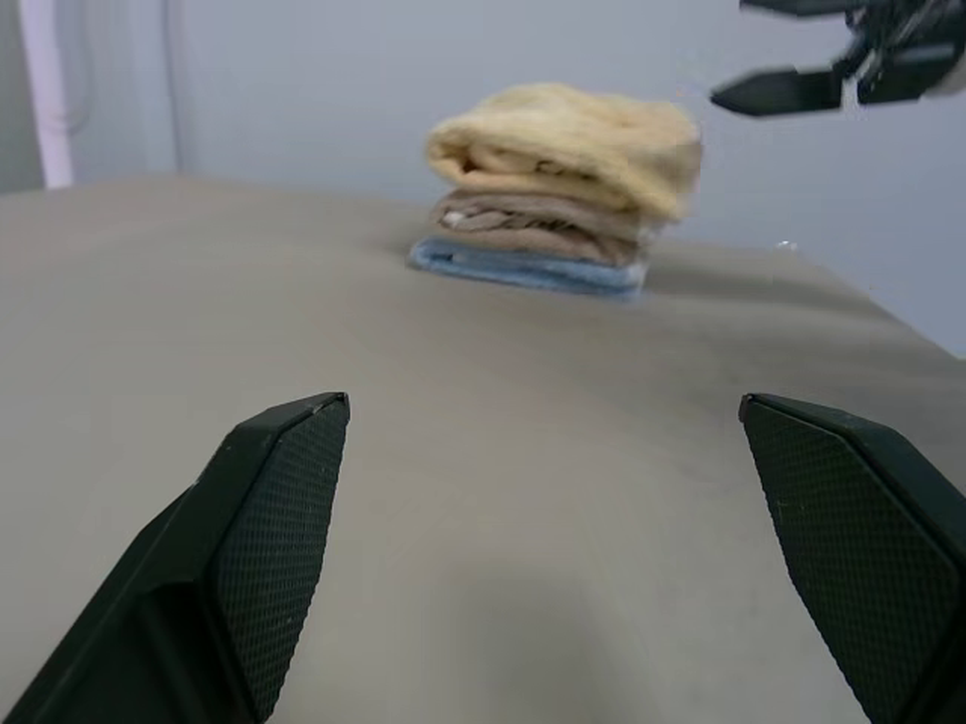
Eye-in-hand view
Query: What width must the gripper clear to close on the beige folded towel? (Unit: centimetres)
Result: 3.6
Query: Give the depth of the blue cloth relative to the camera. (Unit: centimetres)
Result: 41.0
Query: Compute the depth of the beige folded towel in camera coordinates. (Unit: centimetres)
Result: 39.3
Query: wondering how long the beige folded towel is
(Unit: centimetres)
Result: 14.3
